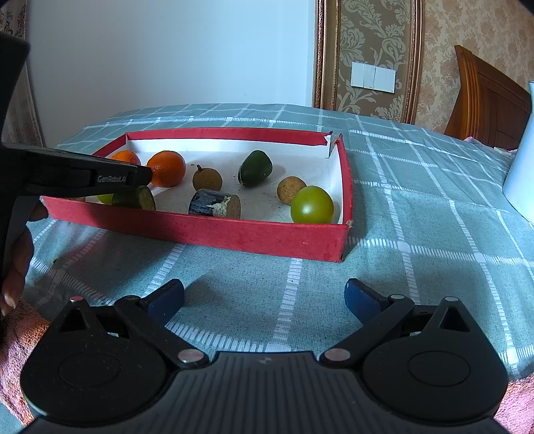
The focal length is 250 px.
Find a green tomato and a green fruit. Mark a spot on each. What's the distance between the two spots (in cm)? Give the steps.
Green tomato: pixel (312, 205), depth ≈ 17.9 cm
Green fruit: pixel (256, 166), depth ≈ 24.1 cm
Gap across the image ≈ 6.0 cm
Depth gap = 24.1 - 17.9 = 6.2 cm
Straight-line distance = √(gap across the image² + depth gap²) = √(6.0² + 6.2²) = 8.6 cm
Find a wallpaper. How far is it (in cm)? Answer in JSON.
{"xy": [375, 27], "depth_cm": 57.6}
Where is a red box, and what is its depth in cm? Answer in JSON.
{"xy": [306, 241], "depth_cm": 15.9}
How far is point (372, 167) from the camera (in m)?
0.302
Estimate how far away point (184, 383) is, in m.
0.045
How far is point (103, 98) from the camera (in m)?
0.746
